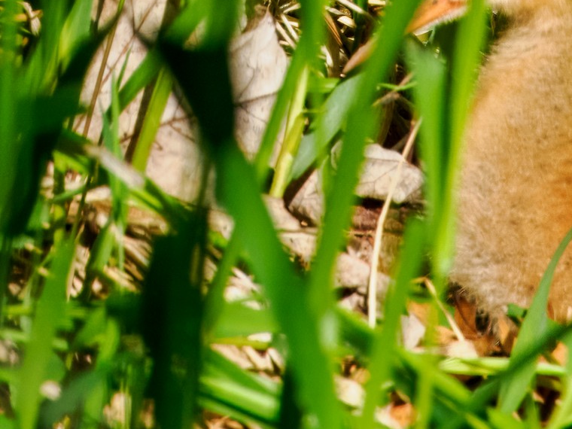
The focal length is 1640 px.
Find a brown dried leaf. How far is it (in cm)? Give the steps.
Position in the image: (175, 121)
Opposite edges: (95, 16), (258, 139)
Size in pixels = √((258 − 95)² + (139 − 16)²) = 204 px
Physical size ≈ 3.3 cm
Distance = focal length × physical size ÷ size in pixels = 1640 × 3.3 ÷ 204 = 26.5 cm
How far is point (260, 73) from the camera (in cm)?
27.6
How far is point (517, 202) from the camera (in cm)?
25.1
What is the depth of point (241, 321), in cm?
20.5
